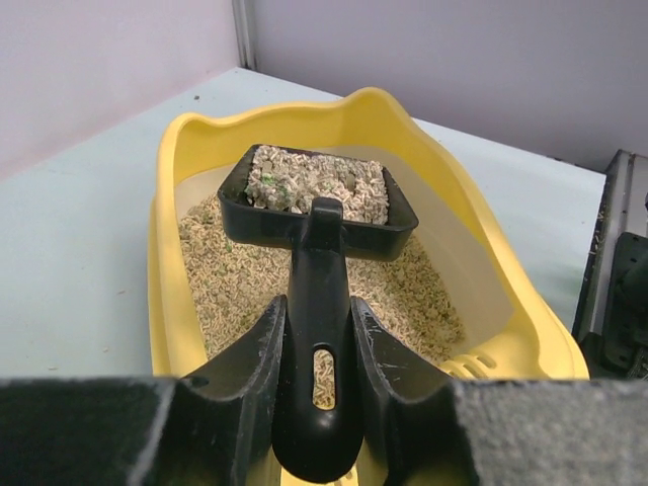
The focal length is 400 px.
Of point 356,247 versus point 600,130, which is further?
point 600,130

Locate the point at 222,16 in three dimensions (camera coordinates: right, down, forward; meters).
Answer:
(-0.206, -0.449, 0.768)

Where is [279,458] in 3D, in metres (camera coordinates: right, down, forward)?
(-0.011, 0.051, 0.094)

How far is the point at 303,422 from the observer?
3.77 inches

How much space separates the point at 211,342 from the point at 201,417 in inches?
13.00

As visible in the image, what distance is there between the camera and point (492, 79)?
0.637m

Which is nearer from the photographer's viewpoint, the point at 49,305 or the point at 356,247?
the point at 356,247

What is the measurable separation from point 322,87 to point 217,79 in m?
0.211

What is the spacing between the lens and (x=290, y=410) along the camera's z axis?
0.098 meters

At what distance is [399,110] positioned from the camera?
0.384 m

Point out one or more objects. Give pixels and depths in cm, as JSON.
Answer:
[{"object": "black scoop", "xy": [315, 203], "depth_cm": 15.2}]

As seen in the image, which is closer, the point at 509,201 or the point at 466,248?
the point at 466,248

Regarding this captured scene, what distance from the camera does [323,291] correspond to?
129 millimetres

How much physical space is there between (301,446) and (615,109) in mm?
691

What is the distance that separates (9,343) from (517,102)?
0.739 m

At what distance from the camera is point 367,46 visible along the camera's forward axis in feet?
2.348

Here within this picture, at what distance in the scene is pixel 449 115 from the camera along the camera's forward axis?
713 mm

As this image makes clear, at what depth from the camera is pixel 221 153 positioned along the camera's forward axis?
40.4 centimetres
